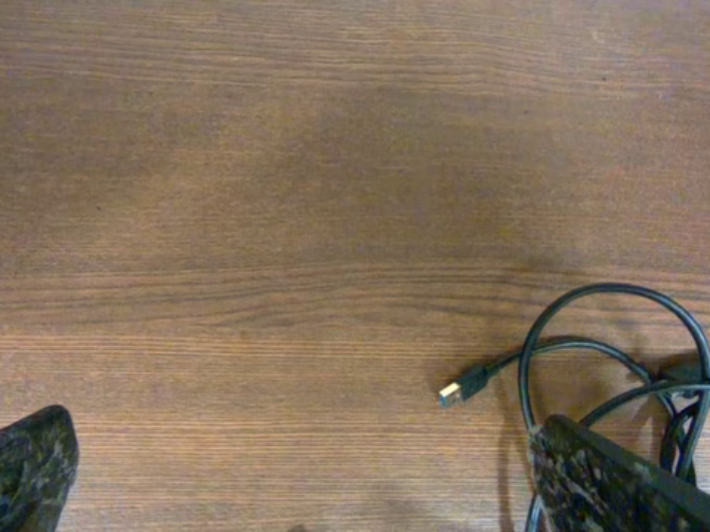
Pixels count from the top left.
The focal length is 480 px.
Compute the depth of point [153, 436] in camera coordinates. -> Depth: 0.268 meters.
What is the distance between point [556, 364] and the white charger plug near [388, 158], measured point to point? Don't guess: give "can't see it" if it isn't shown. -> can't see it
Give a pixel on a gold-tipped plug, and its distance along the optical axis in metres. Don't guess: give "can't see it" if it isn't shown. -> [451, 392], 0.293 meters
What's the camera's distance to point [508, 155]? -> Estimated at 0.348 meters.
